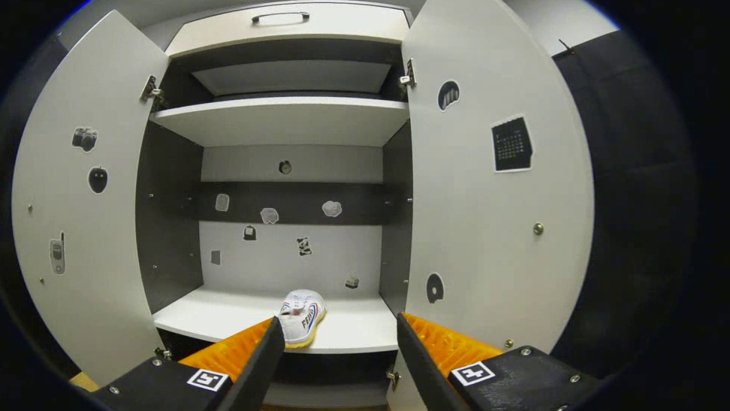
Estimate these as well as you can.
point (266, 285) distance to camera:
59 centimetres.
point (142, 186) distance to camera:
31 centimetres.
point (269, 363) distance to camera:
10 centimetres.
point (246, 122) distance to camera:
43 centimetres.
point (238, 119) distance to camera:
41 centimetres.
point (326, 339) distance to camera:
37 centimetres.
